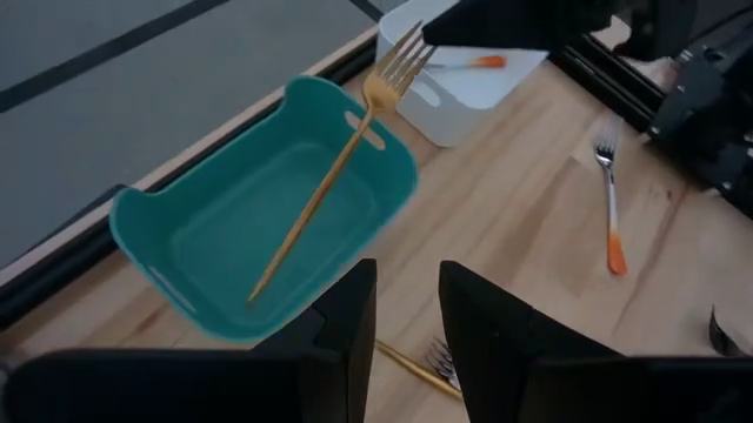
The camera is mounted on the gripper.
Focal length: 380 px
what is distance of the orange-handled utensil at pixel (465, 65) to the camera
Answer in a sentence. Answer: The image puts the orange-handled utensil at pixel (465, 65) at a depth of 47.1 centimetres.
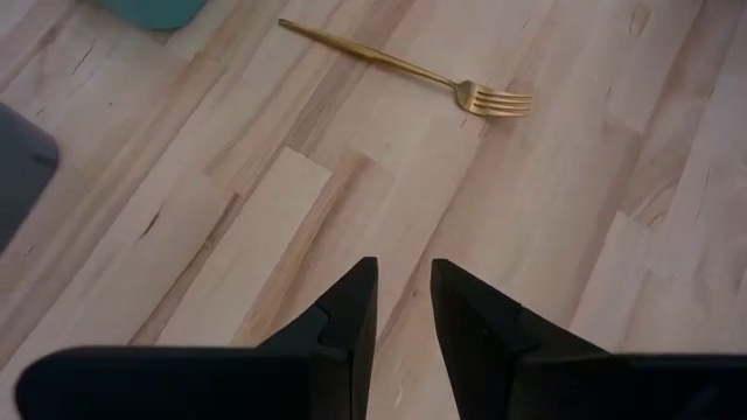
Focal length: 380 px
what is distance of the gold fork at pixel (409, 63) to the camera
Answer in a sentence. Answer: The image puts the gold fork at pixel (409, 63) at a depth of 31.5 centimetres.
